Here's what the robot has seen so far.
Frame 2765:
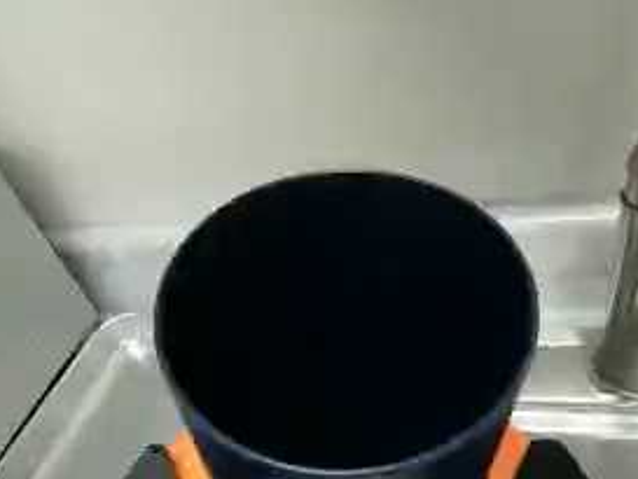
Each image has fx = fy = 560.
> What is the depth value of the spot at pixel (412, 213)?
Approximately 146 mm
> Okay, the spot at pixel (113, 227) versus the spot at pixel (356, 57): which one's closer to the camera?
The spot at pixel (356, 57)
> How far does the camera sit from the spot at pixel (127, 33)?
Approximately 452 mm
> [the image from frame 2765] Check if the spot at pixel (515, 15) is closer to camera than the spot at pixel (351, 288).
Nope
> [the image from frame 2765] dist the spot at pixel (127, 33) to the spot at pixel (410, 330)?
Approximately 378 mm
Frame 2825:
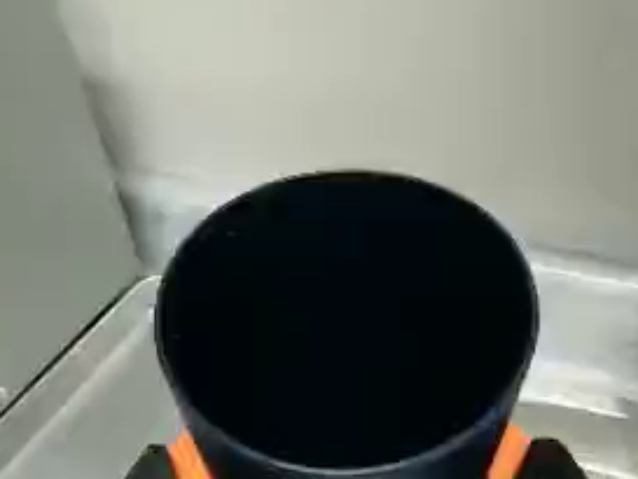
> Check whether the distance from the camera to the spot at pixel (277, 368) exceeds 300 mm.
Nope
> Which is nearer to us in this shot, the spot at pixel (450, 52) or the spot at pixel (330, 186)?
The spot at pixel (330, 186)
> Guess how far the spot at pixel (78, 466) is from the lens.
Approximately 400 mm
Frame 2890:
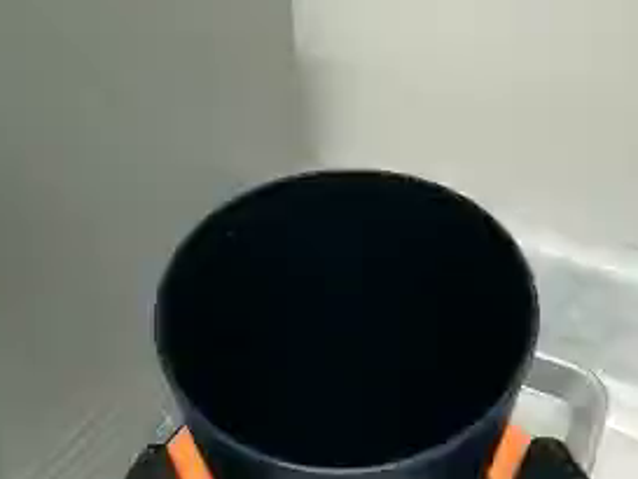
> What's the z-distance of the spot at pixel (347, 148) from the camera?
Approximately 455 mm
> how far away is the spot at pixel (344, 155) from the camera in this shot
Approximately 460 mm
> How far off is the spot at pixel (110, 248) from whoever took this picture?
Approximately 265 mm
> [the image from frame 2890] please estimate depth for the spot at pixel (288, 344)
Approximately 170 mm
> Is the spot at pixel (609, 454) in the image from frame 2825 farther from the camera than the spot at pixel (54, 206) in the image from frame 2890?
Yep
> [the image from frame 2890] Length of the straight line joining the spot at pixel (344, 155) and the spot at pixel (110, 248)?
Approximately 238 mm
